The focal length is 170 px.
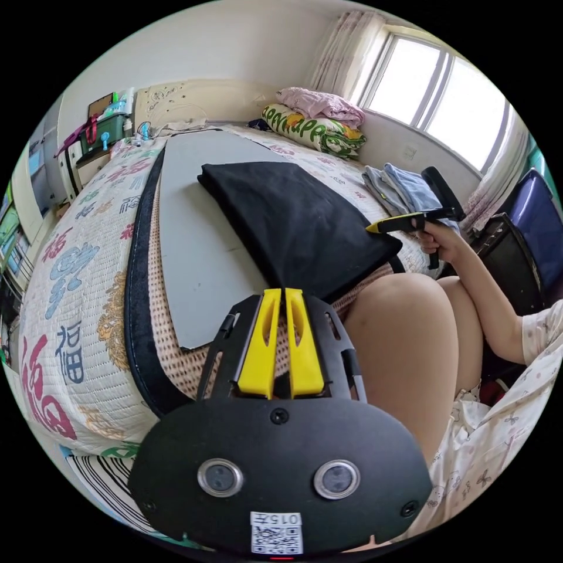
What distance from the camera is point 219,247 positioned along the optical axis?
0.743 feet

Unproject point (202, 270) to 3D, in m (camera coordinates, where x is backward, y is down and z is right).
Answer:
(-0.200, -0.021, -0.106)

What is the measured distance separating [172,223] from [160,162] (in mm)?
463

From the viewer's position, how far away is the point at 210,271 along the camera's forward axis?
203mm

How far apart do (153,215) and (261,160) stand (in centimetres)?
44.0

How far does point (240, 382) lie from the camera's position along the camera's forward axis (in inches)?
2.43

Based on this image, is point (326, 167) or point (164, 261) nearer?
point (164, 261)

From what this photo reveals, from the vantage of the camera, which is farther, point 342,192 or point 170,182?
point 342,192

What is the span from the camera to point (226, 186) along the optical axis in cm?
26.4

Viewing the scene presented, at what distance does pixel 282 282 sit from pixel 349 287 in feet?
0.363

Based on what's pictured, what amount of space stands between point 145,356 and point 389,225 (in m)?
0.443

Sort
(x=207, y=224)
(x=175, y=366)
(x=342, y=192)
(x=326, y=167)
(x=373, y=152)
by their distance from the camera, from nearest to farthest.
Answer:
(x=175, y=366)
(x=207, y=224)
(x=342, y=192)
(x=326, y=167)
(x=373, y=152)

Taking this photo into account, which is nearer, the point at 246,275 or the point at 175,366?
the point at 175,366

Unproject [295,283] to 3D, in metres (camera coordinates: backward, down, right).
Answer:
(-0.213, -0.004, 0.016)

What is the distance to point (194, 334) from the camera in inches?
6.12

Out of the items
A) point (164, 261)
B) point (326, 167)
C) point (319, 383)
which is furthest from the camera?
point (326, 167)

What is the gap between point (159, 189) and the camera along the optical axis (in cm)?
29.0

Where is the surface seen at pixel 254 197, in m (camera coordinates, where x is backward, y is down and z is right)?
(-0.266, -0.157, -0.050)

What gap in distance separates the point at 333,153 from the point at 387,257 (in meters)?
1.351

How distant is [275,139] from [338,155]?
1.817 feet

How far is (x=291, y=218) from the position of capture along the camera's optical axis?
0.264 meters

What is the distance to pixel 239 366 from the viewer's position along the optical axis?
6.7 centimetres

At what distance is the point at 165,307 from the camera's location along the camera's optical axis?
0.541 ft
